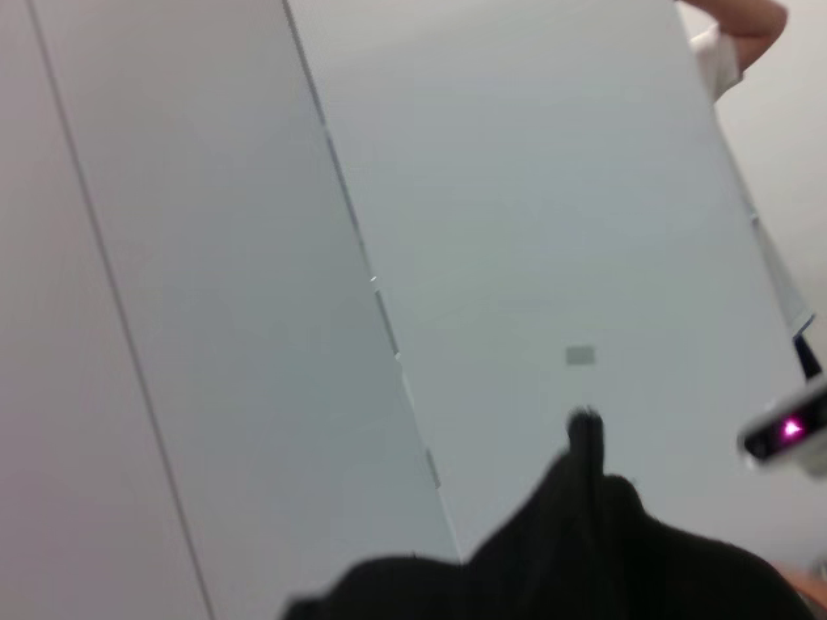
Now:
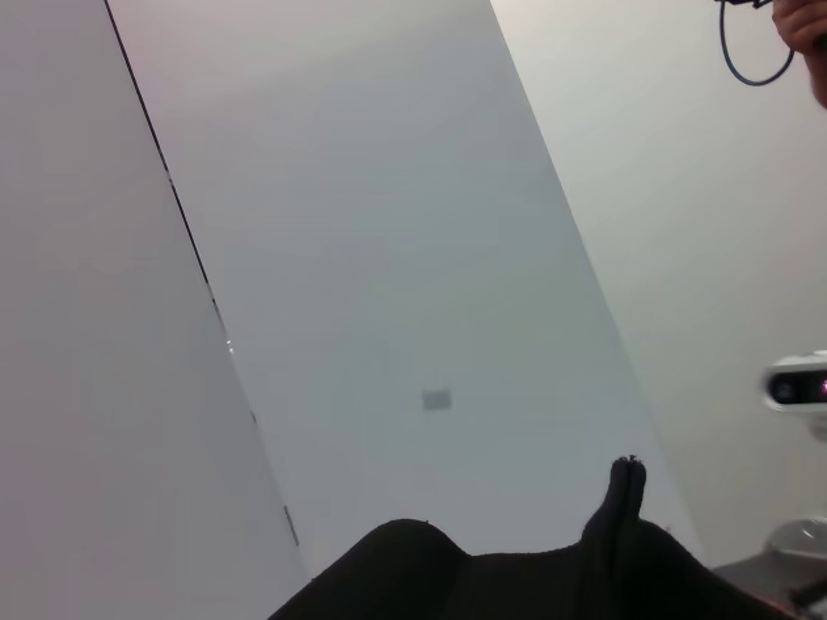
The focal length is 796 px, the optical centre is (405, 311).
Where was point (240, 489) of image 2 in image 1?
[388, 430]
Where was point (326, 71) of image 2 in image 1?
[482, 24]
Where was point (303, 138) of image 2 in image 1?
[456, 92]
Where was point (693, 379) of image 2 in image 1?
out of view
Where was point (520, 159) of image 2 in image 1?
[680, 113]
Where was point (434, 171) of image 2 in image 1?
[588, 125]
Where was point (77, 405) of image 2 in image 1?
[254, 347]
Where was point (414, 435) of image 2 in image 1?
[556, 389]
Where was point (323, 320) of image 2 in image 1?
[469, 273]
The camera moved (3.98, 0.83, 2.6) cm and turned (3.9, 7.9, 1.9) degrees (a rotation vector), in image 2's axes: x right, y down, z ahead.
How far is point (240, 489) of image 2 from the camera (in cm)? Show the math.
In image 1: (388, 430)
Lens distortion: small
Corrected for the turn = (388, 430) rotated by (-3.9, -7.9, -1.9) degrees = (281, 490)
Parallax in x = 281 − 240 = 41 px
Pixels from centre = 281 − 405 = -124 px
Depth = (focal length × move right − pixels from centre × move ahead) ÷ parallax = (796 × 3.98 − (-124) × 2.6) ÷ 41 = (3168.08 − (-322.4)) ÷ 41 = 3490.48 ÷ 41 = 85.1 cm
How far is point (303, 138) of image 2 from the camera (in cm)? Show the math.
In image 1: (456, 92)
Lens distortion: small
Corrected for the turn = (456, 92) rotated by (-3.9, -7.9, -1.9) degrees = (340, 149)
Parallax in x = 340 − 303 = 37 px
Pixels from centre = 340 − 405 = -65 px
Depth = (focal length × move right − pixels from centre × move ahead) ÷ parallax = (796 × 3.98 − (-65) × 2.6) ÷ 37 = (3168.08 − (-169)) ÷ 37 = 3337.08 ÷ 37 = 90.2 cm
